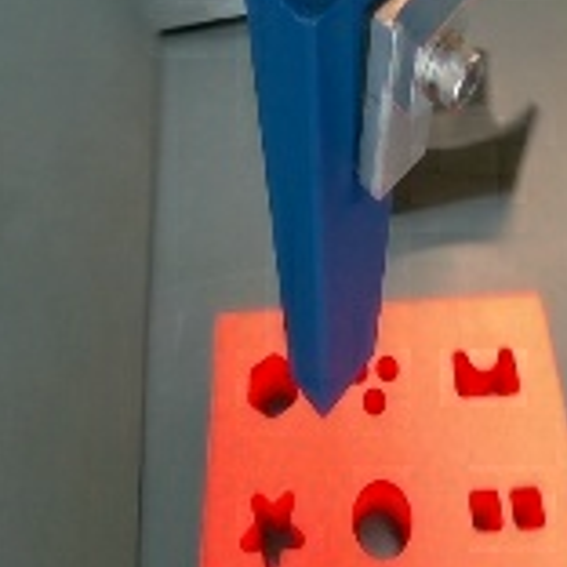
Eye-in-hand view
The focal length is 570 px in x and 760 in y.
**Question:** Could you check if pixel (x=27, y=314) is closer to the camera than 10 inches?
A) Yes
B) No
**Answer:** B

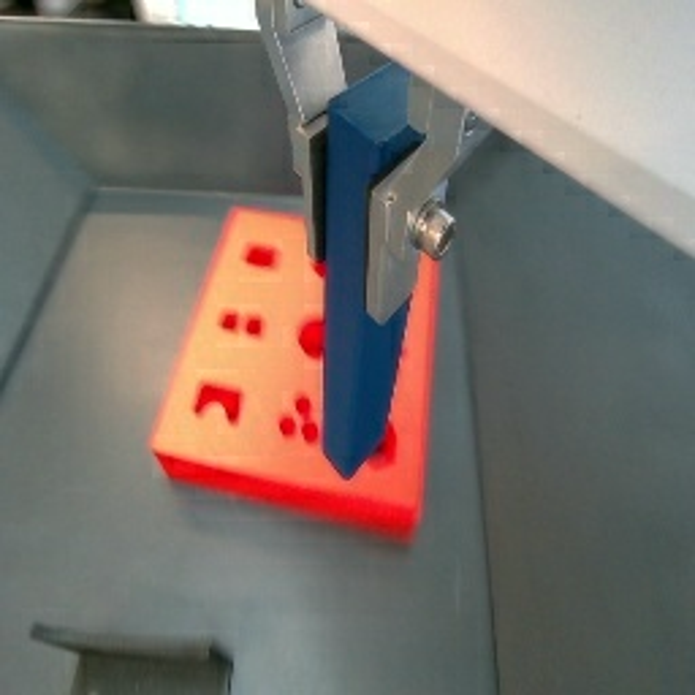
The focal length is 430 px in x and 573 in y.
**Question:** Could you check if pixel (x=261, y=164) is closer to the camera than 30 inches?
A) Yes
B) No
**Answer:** A

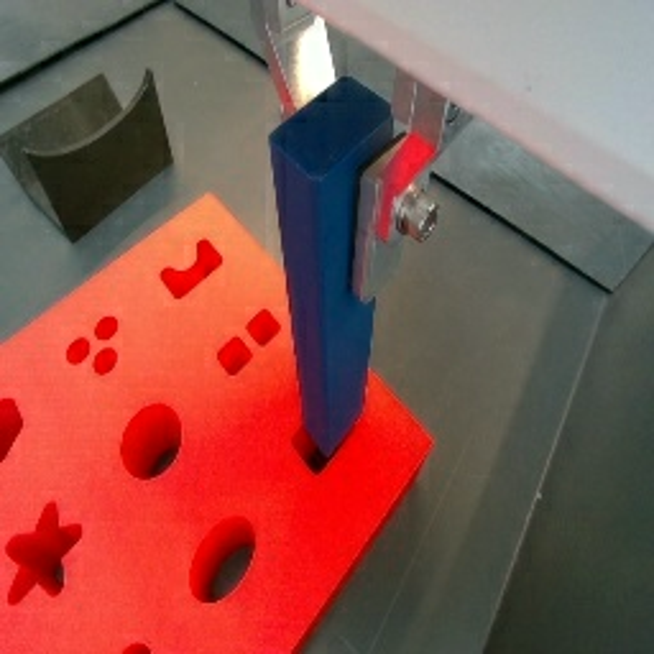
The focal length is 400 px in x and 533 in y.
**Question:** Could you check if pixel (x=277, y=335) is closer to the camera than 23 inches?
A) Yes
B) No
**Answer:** A

